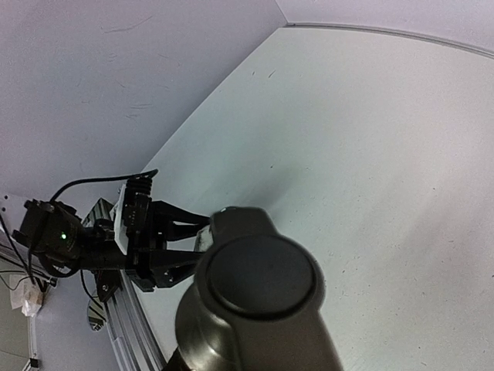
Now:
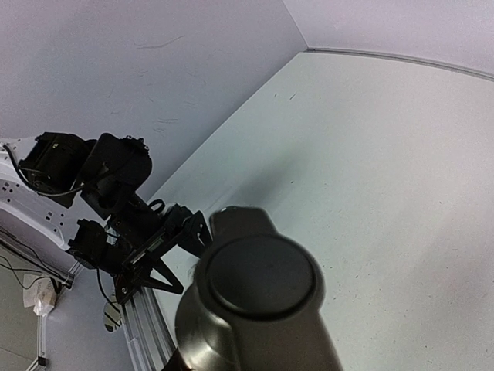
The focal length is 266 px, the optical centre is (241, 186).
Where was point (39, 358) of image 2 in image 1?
[31, 360]
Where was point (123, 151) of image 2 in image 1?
moved
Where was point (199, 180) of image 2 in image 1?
[175, 167]
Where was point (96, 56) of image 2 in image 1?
[62, 44]
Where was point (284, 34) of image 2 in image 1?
[261, 9]
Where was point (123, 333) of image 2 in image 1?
[106, 332]
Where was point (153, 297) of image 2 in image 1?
[134, 293]
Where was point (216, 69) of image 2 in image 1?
[190, 49]
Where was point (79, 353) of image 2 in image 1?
[68, 353]
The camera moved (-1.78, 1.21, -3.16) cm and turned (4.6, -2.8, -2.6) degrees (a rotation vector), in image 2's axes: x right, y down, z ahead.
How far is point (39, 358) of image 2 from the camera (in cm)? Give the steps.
Same point in image 1: (31, 360)
Lens distortion: too large to triangulate
Estimated depth ≈ 51.8 cm
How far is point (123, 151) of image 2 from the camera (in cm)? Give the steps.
Same point in image 1: it moved, so can't triangulate
Estimated depth ≈ 27.0 cm
